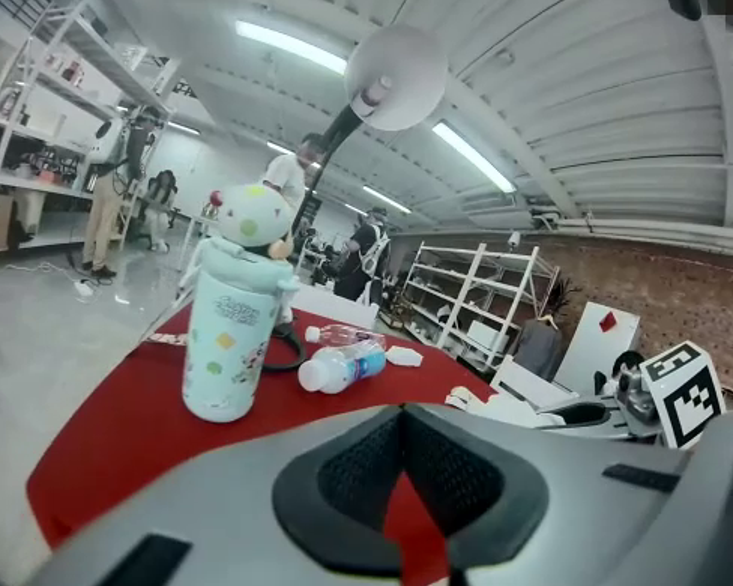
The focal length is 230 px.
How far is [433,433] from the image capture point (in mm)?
80

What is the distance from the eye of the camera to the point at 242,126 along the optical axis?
4.110 meters

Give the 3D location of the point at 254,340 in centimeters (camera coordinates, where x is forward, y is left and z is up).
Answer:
(18.9, 9.8, -4.1)

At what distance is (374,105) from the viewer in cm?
31.6

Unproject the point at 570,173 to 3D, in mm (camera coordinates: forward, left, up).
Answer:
(1706, -2165, 1335)

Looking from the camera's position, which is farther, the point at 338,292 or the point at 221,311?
the point at 338,292

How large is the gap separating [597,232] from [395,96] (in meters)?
3.087

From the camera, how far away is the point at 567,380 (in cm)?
151.0

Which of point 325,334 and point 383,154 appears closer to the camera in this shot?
point 325,334

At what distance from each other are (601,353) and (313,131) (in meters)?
5.156

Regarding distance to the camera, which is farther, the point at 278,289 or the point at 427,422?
the point at 278,289

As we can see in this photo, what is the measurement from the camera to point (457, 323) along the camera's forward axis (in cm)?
351.5

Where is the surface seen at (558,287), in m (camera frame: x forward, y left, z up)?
(2.065, -2.193, 0.065)

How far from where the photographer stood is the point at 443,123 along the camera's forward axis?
178.1cm

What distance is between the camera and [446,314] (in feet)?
11.837

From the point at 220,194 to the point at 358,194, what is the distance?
5.641 meters

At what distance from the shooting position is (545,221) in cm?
242.8

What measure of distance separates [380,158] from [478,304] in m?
3.119

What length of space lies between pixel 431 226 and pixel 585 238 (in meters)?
3.541

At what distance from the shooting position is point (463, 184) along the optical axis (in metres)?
3.351

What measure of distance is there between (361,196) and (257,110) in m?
2.901

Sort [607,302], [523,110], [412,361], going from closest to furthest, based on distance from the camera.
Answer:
[412,361] < [523,110] < [607,302]

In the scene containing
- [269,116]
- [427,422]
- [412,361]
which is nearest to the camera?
[427,422]
